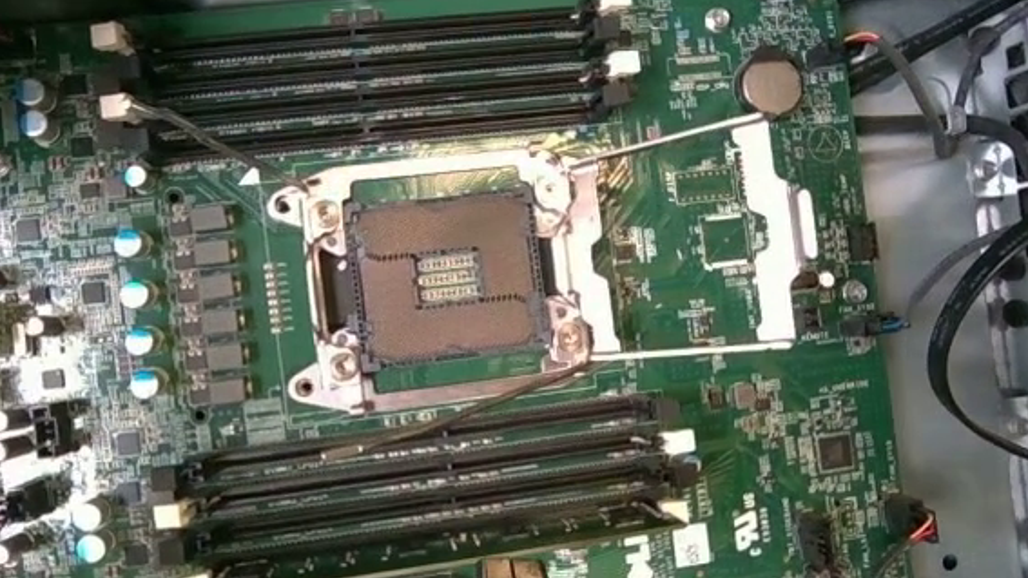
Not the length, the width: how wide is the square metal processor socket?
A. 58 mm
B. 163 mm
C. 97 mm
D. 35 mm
A
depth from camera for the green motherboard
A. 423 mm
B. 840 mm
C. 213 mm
C
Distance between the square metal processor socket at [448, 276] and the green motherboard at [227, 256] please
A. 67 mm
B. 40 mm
A
